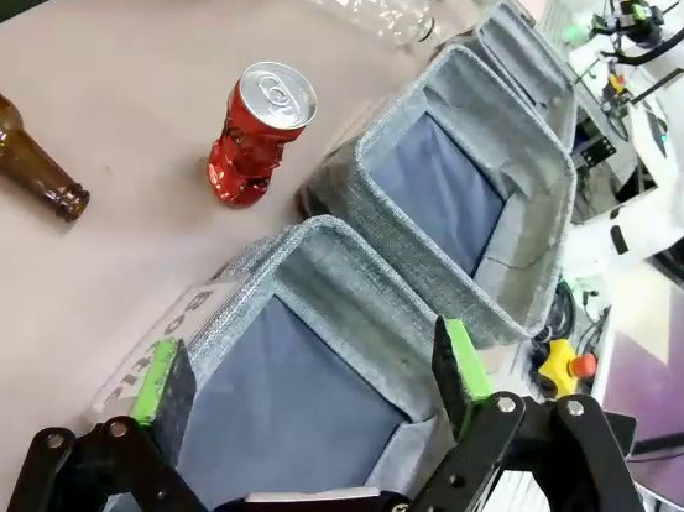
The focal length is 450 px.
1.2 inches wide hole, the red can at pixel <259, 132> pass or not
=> no
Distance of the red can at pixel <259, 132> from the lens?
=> It's 27.3 centimeters away.
